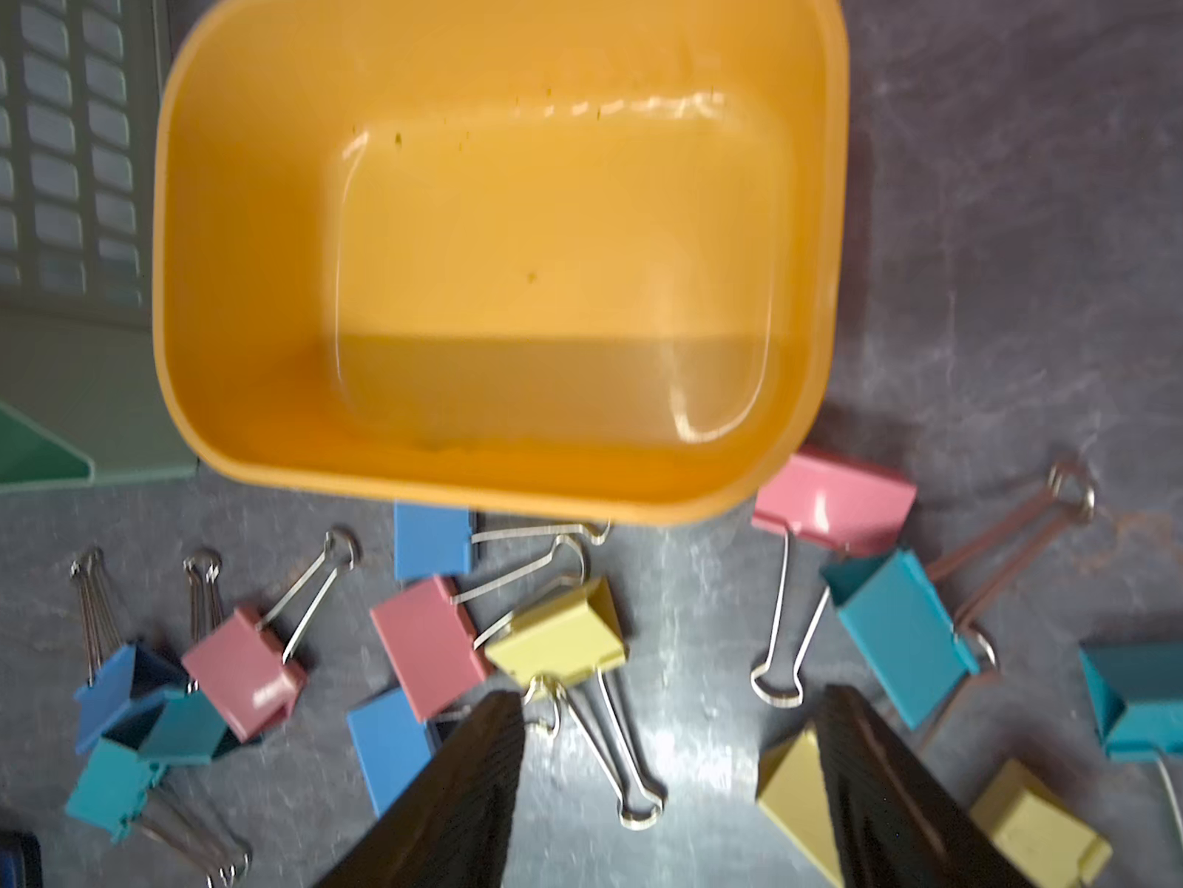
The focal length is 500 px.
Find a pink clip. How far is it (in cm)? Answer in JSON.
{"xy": [424, 624], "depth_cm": 23.0}
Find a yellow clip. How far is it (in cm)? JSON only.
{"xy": [563, 639], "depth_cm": 20.5}
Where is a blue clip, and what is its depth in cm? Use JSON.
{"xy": [395, 744], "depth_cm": 22.9}
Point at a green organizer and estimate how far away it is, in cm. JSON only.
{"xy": [84, 78], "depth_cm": 25.3}
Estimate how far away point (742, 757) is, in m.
0.205
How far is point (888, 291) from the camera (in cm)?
18.8
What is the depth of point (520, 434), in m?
0.226
